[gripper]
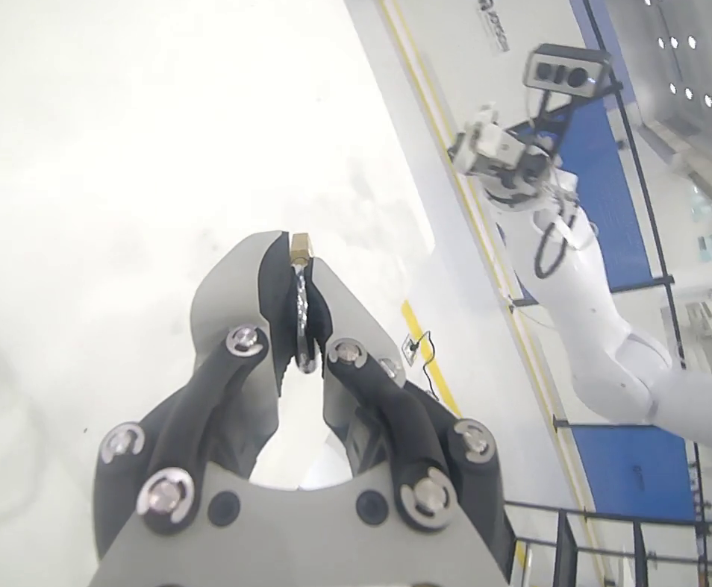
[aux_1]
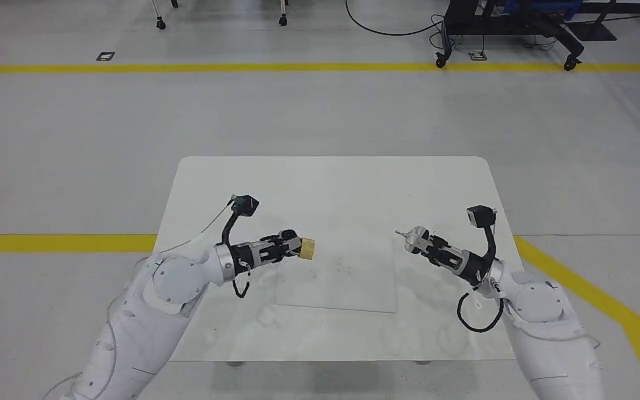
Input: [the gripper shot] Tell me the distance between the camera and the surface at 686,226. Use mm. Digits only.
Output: 3749
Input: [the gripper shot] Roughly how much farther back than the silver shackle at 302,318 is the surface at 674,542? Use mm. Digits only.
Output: 3554
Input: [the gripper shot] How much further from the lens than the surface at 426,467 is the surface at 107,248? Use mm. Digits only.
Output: 145
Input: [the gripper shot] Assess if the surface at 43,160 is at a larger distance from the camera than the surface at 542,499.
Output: No.
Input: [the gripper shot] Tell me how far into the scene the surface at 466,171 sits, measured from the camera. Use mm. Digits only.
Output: 307
